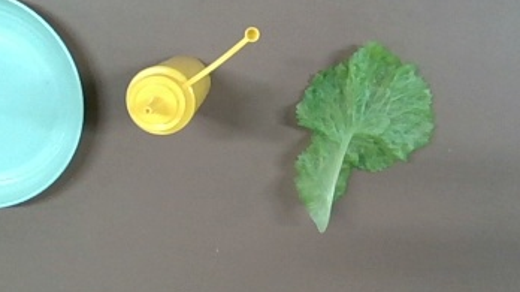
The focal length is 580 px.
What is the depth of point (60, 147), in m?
0.532
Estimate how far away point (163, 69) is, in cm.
39.5
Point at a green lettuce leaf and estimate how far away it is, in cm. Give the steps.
Pixel: (365, 108)
Edge pixels: (296, 172), (417, 70)
Span in pixels = √((417 - 296)² + (172 - 70)²) = 158 px
Physical span ≈ 14.4 cm
Depth = focal length × physical span / span in pixels = 580 × 14.4 / 158 = 52.9 cm
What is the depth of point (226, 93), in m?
0.538
